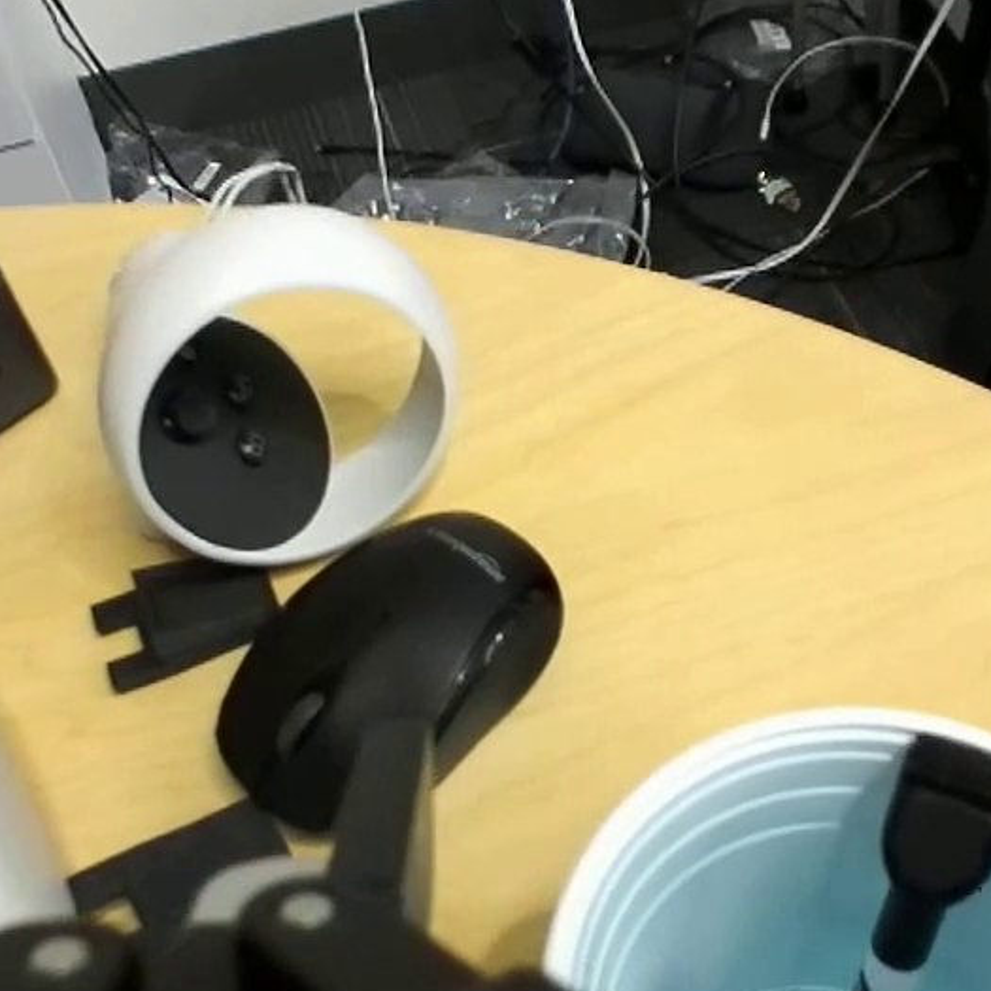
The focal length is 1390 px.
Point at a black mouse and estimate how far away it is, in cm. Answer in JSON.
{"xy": [416, 637], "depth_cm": 33.3}
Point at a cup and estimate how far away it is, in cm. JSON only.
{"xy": [725, 891], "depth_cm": 24.6}
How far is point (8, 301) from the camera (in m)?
0.393
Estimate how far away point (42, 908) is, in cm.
28.5
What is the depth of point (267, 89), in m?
1.624
